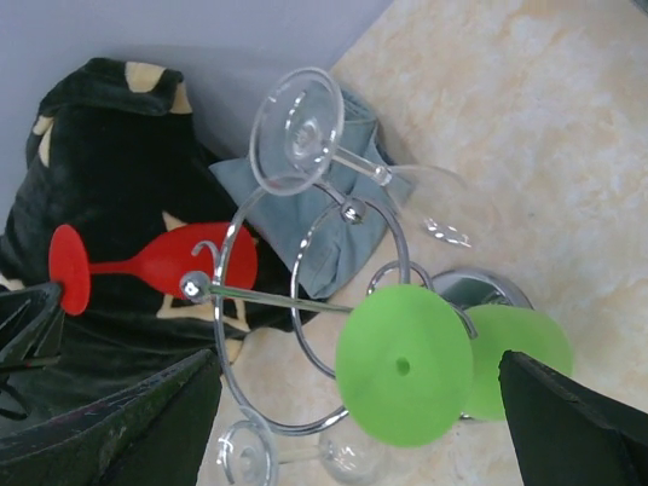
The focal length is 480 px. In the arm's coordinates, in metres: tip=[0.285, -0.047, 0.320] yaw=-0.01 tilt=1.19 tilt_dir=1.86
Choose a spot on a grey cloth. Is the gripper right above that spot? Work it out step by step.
Grey cloth: at (341, 248)
Where the gripper would land: (460, 369)
Gap right in the image ≈ -0.241 m
Gap up in the image ≈ 0.156 m
Image right, in the arm's axes = (cos(yaw), sin(yaw)) = (cos(-0.01), sin(-0.01)) = (1.000, -0.010)
Image up, in the arm's axes = (-sin(yaw), cos(yaw)) = (0.010, 1.000)
Move = gap right × image right + gap up × image up = -0.241 × (1.000, -0.010) + 0.156 × (0.010, 1.000) = (-0.239, 0.158) m
Goal = tip + move = (0.285, -0.047) + (-0.239, 0.158) = (0.046, 0.111) m
Distance to move = √((-0.239)² + 0.158²) = 0.287 m
Lined up (within 0.02 m)? 0.287 ≥ 0.02, so no
